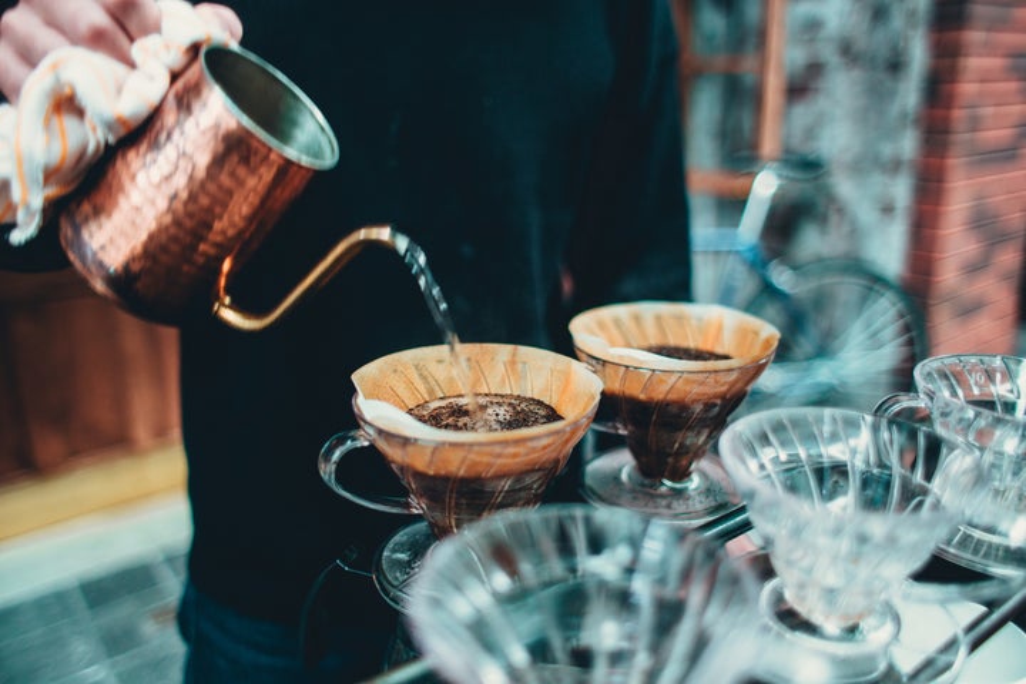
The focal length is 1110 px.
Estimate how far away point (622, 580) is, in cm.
48.5
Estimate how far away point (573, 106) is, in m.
0.72
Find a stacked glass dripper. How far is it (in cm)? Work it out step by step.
Location: (667, 402)
Endpoints: (653, 513), (681, 302)
Span in pixels = sqrt((681 - 653)**2 + (513 - 302)**2) = 213 px
Physical span ~ 11.5 cm
Distance = focal length * physical span / span in pixels = 1110 * 11.5 / 213 = 59.9 cm
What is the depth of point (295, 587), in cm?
69.8
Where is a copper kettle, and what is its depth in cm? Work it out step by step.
Location: (204, 194)
Endpoints: (101, 294), (307, 97)
Span in pixels = sqrt((307 - 101)**2 + (294 - 97)**2) = 285 px
Physical span ~ 13.7 cm
Distance = focal length * physical span / span in pixels = 1110 * 13.7 / 285 = 53.4 cm
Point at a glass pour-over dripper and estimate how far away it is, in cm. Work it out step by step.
Location: (459, 455)
Endpoints: (359, 503), (582, 364)
Span in pixels = sqrt((582 - 359)**2 + (503 - 364)**2) = 263 px
Physical span ~ 12.2 cm
Distance = focal length * physical span / span in pixels = 1110 * 12.2 / 263 = 51.5 cm
